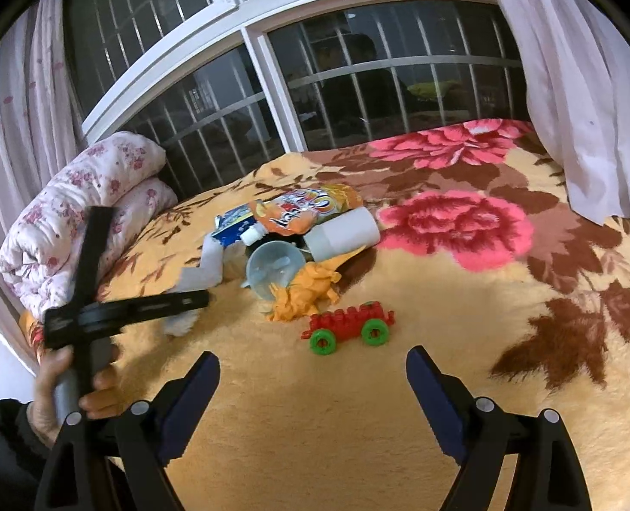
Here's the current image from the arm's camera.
<question>Distance of the floral blanket seen at (x=461, y=343) relative to the orange toy dinosaur seen at (x=307, y=293)? Round it.</question>
<answer>6 inches</answer>
<question>What's the range from the camera to the orange toy dinosaur seen at (x=307, y=293)? Round it.</question>
<answer>9 inches</answer>
<question>For my depth test, please say which of the spot at pixel (x=106, y=238) and the tissue seen at (x=182, y=323) is the farther object.</question>
<answer>the tissue seen at (x=182, y=323)</answer>
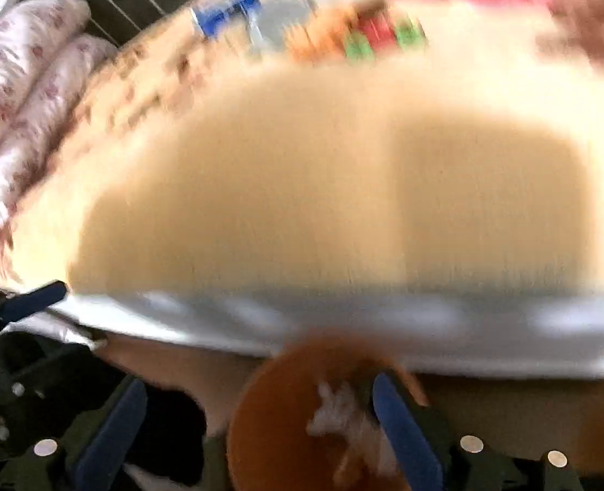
<question>Distance of the spot at pixel (x=71, y=64) relative to the rolled floral quilt seen at (x=1, y=120)? Round it.</question>
<answer>9 inches</answer>
<question>What's the range from the camera to the rolled floral quilt seen at (x=1, y=120)? Round it.</question>
<answer>16 inches</answer>
<question>For my depth test, please say which of the spot at pixel (x=41, y=120) and the spot at pixel (x=303, y=195) is the farther object.</question>
<answer>the spot at pixel (x=41, y=120)</answer>
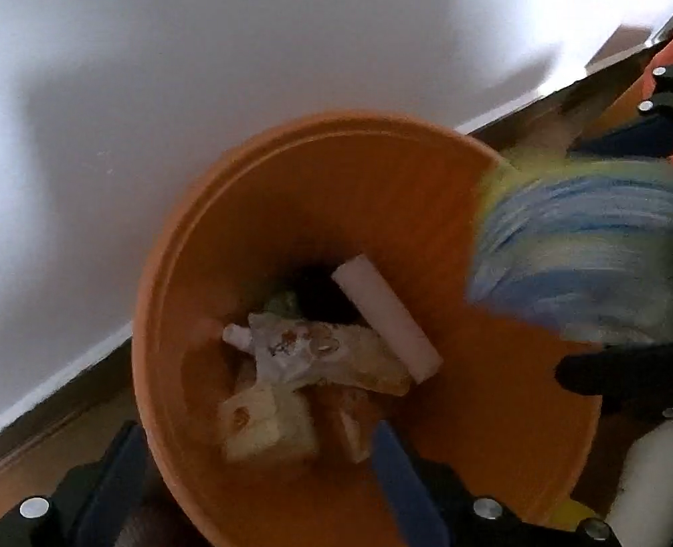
<question>Distance of the spot at pixel (x=154, y=264) relative to the spot at pixel (x=406, y=349)? Round it.</question>
<answer>9 inches</answer>
<question>What's the range from the camera to the spot at pixel (x=569, y=421)? Round it.</question>
<answer>7 inches</answer>
<question>For my depth test, please say which of the spot at pixel (x=529, y=398) and the spot at pixel (x=154, y=264) is the farther object.</question>
<answer>the spot at pixel (x=529, y=398)</answer>
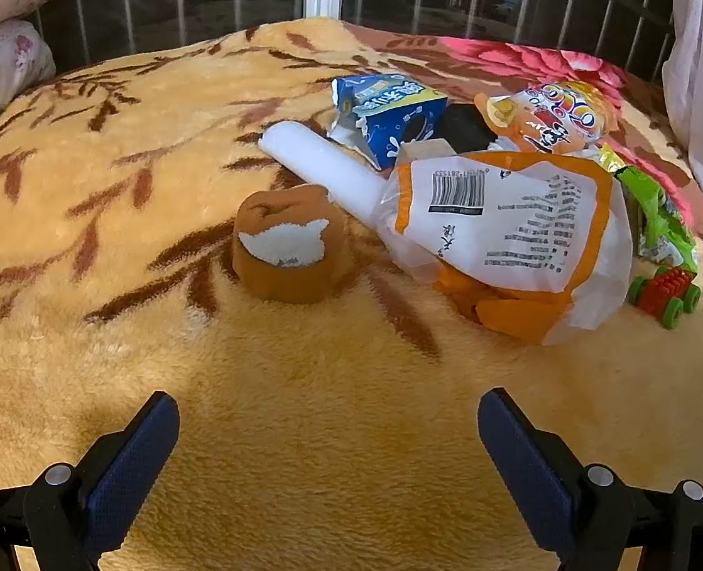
<question>Distance of the rolled brown sock seen at (x=288, y=254) relative to the blanket-covered bed seen at (x=77, y=235)? Round it.</question>
<answer>6 inches</answer>
<question>What's the range from the camera to the orange snack bag seen at (x=555, y=119)? Round it.</question>
<answer>8 inches</answer>
<question>For my depth test, please say which of the white-and-orange plastic bag seen at (x=511, y=235) and the blue carton seen at (x=391, y=113) is the farther object.</question>
<answer>the blue carton</answer>
